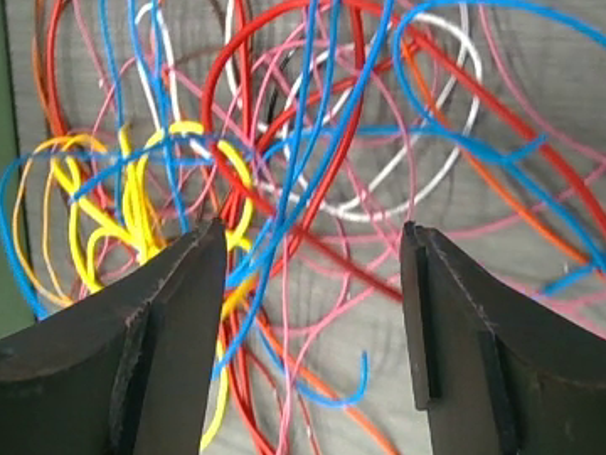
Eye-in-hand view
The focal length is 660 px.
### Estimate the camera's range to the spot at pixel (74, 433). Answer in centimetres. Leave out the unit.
6.5

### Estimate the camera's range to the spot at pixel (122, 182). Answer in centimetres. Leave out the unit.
27.9

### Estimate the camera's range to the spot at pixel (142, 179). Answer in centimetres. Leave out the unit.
24.5

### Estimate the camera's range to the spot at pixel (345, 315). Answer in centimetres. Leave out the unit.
23.0

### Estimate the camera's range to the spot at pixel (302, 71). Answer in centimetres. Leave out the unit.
21.1

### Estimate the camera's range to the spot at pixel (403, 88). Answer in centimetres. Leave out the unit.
18.0

